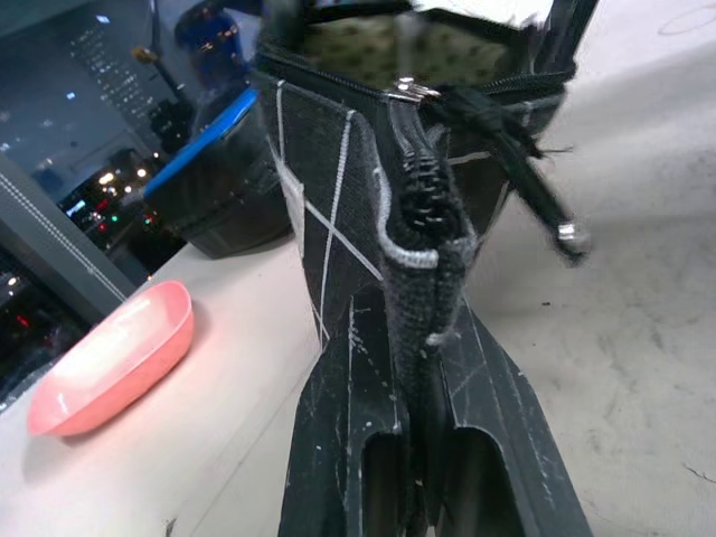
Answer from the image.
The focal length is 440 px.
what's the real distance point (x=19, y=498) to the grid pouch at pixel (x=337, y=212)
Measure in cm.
35.1 centimeters
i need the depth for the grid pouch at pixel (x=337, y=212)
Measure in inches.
4.7 inches
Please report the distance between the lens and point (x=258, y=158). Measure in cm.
38.7 centimeters
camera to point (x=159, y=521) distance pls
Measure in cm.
21.8 centimeters
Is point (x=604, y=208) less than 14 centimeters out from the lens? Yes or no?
no
